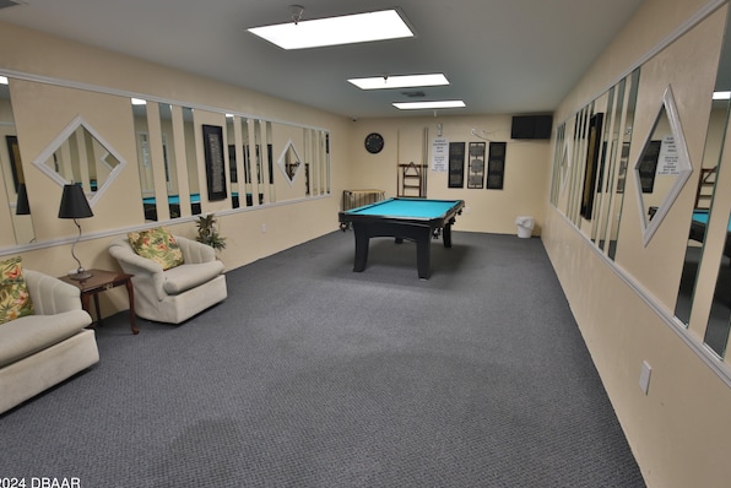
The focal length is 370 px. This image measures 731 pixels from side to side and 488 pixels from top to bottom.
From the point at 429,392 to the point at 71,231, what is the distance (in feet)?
10.9

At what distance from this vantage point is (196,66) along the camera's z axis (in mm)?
4084

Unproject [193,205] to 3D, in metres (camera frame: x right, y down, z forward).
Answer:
(-2.11, -0.47, 4.64)

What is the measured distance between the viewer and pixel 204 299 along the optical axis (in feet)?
11.9

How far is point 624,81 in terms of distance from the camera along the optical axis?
2570 millimetres

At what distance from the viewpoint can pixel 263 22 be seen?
9.11ft

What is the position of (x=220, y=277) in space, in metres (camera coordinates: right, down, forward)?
(-1.49, 0.35, 3.87)

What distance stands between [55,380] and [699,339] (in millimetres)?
3420

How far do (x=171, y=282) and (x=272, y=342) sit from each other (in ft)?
3.54

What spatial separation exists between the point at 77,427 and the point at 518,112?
7.69 meters

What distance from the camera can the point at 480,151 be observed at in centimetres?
775

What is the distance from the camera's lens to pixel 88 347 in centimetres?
263

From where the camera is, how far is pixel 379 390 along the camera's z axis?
2427 mm

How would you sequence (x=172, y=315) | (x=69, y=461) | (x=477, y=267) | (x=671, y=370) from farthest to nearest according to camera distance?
(x=477, y=267) > (x=172, y=315) > (x=69, y=461) > (x=671, y=370)

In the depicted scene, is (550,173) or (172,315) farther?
(550,173)

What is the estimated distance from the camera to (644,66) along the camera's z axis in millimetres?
2201

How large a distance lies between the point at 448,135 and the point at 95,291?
682cm

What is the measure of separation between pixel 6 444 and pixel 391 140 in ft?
25.0

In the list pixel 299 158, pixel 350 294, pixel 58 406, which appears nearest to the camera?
pixel 58 406

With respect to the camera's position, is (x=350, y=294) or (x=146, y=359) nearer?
(x=146, y=359)

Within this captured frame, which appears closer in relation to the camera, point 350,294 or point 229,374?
point 229,374

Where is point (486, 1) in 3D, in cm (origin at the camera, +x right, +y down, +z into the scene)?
(77, -155, 238)

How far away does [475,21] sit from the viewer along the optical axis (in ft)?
8.89
